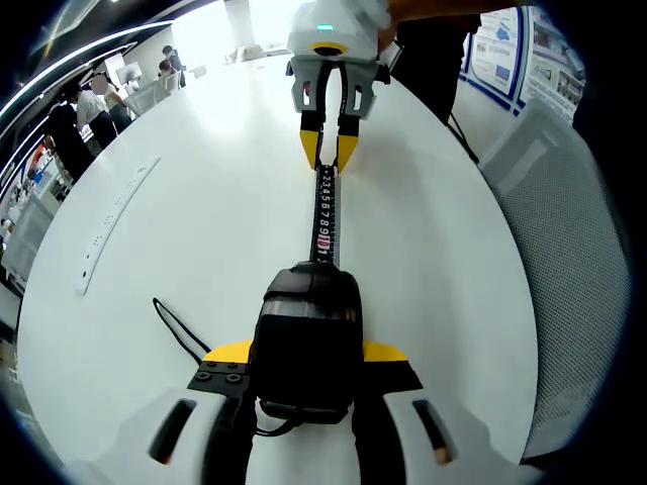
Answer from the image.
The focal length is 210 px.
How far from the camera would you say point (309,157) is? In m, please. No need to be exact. around 0.22 meters
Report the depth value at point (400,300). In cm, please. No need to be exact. around 16 centimeters
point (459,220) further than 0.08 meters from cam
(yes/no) yes
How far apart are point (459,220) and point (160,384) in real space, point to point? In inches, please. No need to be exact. around 13 inches
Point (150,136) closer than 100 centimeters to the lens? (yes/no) yes
